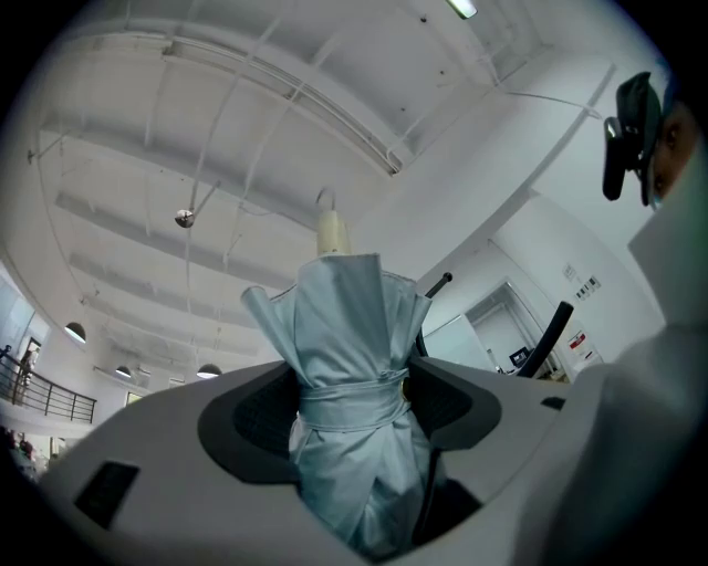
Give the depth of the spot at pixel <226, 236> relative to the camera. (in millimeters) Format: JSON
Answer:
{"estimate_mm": 2062}
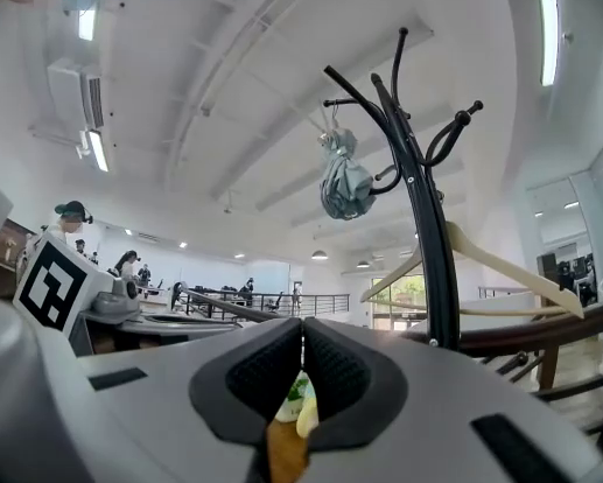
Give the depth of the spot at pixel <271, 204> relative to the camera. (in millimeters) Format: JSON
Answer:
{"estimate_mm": 4701}
